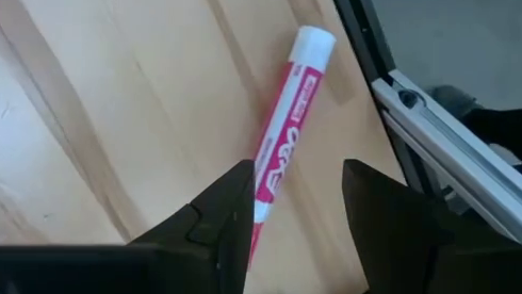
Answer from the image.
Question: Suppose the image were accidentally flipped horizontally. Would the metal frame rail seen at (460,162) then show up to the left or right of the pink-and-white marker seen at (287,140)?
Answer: Left.

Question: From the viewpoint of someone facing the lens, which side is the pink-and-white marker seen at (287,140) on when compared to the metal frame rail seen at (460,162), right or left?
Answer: Right.

